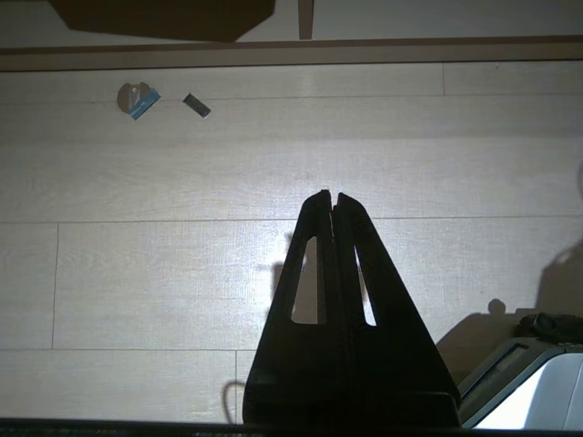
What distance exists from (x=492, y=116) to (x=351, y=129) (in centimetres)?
22.2

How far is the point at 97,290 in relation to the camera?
0.617 meters

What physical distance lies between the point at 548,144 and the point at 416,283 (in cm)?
30.2

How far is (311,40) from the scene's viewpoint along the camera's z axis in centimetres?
57.1

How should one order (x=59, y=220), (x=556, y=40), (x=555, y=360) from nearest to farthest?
(x=555, y=360), (x=556, y=40), (x=59, y=220)

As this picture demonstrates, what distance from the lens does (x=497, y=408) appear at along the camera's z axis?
1.134ft

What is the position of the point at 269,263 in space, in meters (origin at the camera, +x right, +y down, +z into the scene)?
(-0.033, 0.069, 0.609)

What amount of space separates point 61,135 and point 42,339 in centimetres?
32.5

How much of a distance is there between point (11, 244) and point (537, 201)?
0.829 m

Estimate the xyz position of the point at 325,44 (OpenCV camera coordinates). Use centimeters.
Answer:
(5.1, -25.6, 58.4)

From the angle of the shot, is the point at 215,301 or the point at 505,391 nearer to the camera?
the point at 505,391

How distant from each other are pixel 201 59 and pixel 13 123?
329 mm

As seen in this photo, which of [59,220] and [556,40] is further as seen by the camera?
[59,220]

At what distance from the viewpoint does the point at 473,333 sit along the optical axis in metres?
0.584

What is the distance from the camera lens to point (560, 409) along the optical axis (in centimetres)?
33.9

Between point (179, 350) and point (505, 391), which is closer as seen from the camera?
point (505, 391)

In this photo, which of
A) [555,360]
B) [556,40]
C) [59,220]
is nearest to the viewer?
[555,360]

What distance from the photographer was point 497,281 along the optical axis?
1.941 feet

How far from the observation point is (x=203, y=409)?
1.933 ft

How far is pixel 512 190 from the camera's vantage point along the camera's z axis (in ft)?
1.990

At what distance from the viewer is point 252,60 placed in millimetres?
626

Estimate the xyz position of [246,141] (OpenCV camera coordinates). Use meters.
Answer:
(-0.070, -0.122, 0.633)

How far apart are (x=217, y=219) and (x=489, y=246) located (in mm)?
421
